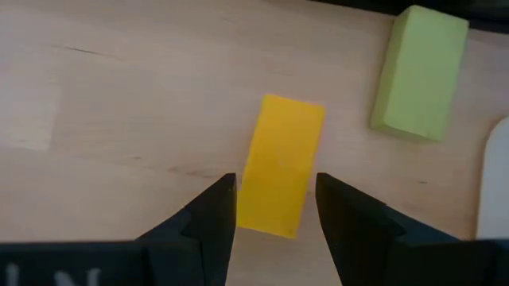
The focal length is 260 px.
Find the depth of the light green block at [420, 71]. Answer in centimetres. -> Maybe 12.7 cm.
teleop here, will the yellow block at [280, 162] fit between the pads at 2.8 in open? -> Yes.
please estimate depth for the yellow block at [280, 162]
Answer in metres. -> It's 0.119 m away.
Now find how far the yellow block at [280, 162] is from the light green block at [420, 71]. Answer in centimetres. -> About 8.3 cm apart.
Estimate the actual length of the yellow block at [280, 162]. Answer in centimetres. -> I'd put the yellow block at [280, 162] at 6.2 cm.
